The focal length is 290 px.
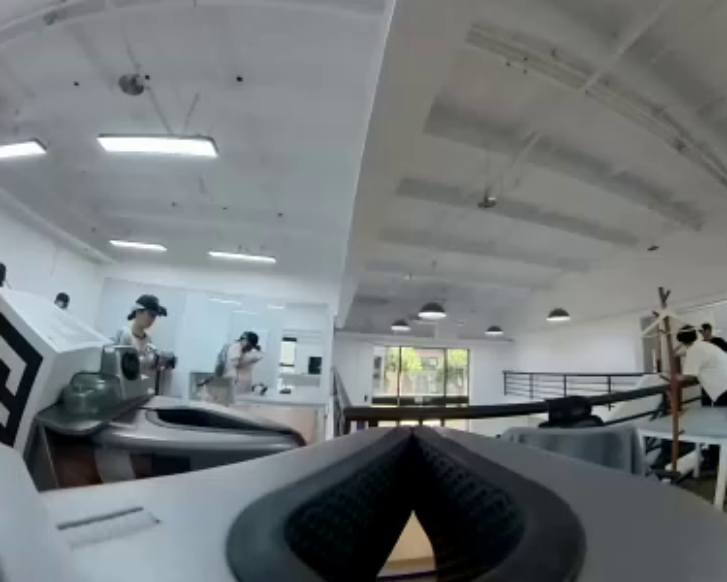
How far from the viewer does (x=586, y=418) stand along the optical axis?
1.431 meters

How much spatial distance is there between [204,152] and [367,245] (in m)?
1.611

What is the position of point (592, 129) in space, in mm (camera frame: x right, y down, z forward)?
(2303, -1690, 2196)

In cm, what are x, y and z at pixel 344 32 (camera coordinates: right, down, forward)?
(-23.0, -199.7, 183.8)

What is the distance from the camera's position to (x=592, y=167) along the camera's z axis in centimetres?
277.0

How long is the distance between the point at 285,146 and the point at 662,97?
3965 mm

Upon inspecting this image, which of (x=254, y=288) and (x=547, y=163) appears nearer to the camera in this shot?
(x=547, y=163)

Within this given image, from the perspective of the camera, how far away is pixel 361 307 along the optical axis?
711.3 centimetres

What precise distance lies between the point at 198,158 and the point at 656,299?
26.540 feet

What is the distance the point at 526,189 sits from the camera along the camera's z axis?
3.577 meters

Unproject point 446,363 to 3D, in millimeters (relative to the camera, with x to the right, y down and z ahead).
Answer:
(1967, 1774, 6753)

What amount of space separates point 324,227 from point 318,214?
0.535 m

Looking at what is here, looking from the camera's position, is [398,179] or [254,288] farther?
[254,288]

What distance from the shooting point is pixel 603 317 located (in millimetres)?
5041

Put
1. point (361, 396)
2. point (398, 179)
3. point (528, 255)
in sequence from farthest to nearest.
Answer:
point (361, 396), point (528, 255), point (398, 179)

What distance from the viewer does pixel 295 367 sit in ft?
19.915

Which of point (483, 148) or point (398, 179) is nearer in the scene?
point (398, 179)

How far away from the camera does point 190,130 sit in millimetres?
3101

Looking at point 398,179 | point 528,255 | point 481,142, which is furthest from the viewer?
point 528,255

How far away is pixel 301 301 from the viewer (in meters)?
6.175

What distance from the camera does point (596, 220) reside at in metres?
4.055

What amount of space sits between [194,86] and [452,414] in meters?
3.632

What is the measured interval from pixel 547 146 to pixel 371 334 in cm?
530.1
